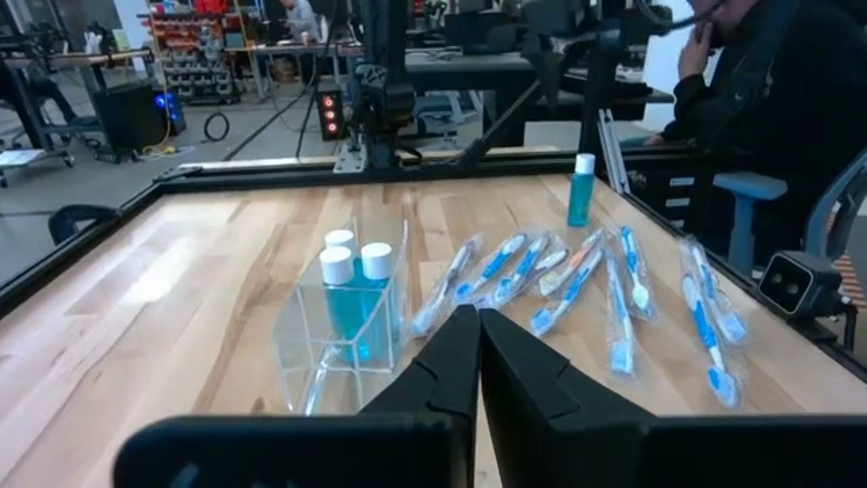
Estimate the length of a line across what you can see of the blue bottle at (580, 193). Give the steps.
Actual size ≈ 8.6 cm
Edge pixels: (576, 227), (586, 154)
Size in the image = √((586 - 576)² + (227 - 154)²) = 74 px
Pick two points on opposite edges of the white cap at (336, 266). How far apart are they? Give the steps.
Actual size ≈ 2.7 cm
Edge pixels: (334, 246), (338, 284)
Size in the image = √((338 - 334)² + (284 - 246)²) = 38 px
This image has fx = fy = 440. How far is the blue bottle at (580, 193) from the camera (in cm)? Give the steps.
Depth = focal length × actual size / size in the image = 440 × 8.6 / 74 = 51.1 cm
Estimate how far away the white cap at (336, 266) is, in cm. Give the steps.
Depth = focal length × actual size / size in the image = 440 × 2.7 / 38 = 31.3 cm
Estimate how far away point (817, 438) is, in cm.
3.6
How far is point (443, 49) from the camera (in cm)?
123.6
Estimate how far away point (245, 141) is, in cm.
326.6
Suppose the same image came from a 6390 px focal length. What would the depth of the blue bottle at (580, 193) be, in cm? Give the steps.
Depth = focal length × actual size / size in the image = 6390 × 8.6 / 74 = 742.6 cm
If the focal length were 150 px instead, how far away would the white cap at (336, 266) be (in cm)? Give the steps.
Depth = focal length × actual size / size in the image = 150 × 2.7 / 38 = 10.7 cm
